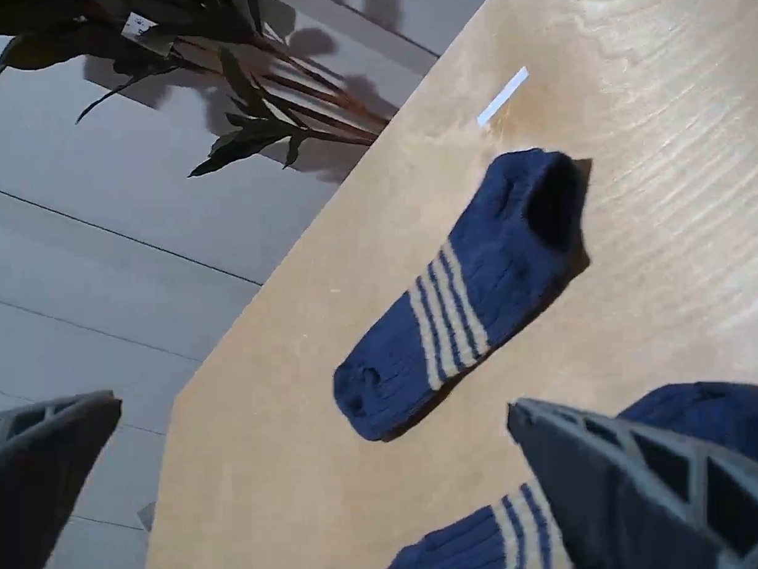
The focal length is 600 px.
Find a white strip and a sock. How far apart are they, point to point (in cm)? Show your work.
White strip: at (520, 74), depth ≈ 34.7 cm
Sock: at (498, 266), depth ≈ 28.3 cm
Gap across the image ≈ 11.5 cm
Depth gap = 34.7 - 28.3 = 6.4 cm
Straight-line distance = √(gap across the image² + depth gap²) = √(11.5² + 6.4²) = 13.2 cm
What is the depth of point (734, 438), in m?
0.16
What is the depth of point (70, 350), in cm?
253.6
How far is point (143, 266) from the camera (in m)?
2.48
